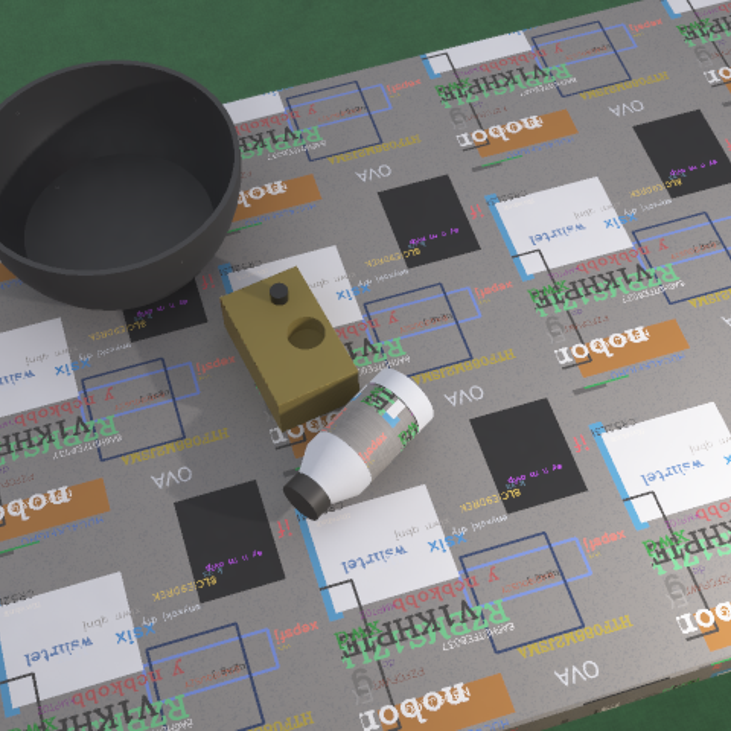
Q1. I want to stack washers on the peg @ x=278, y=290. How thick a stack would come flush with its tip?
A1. ~0.4 inches

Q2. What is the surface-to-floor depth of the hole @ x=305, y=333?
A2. ~0.6 inches

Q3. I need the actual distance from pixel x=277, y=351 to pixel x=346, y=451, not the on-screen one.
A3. ~3.7 inches

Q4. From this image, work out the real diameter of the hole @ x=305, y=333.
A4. ~1.0 inches

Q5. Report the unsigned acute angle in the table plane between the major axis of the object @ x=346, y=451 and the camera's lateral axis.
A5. ~49°

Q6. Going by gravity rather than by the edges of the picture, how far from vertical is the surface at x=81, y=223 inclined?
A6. ~90°

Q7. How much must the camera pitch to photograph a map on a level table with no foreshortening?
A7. ~32°

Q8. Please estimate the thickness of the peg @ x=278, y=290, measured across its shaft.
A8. ~0.5 inches

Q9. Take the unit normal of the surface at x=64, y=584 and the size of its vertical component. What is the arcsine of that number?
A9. ~90°

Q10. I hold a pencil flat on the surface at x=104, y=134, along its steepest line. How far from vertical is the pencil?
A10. ~27°

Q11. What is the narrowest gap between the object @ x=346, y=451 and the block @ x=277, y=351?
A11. ~0.3 inches

